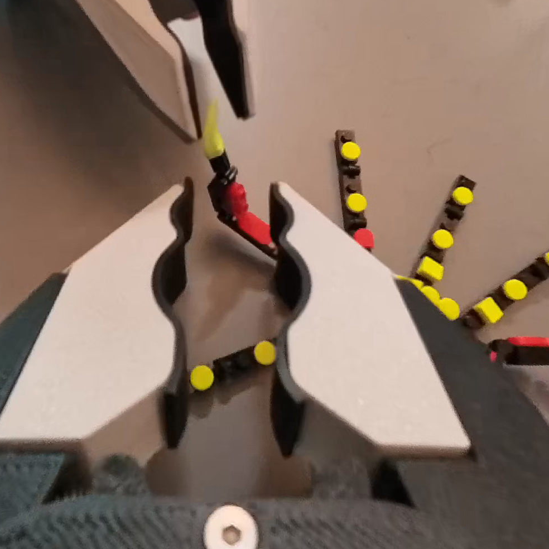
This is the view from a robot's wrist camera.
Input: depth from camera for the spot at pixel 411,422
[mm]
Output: ~71 mm.
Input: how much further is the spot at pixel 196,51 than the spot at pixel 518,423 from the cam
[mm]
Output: ~125 mm.
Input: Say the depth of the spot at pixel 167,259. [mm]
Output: ~98 mm.
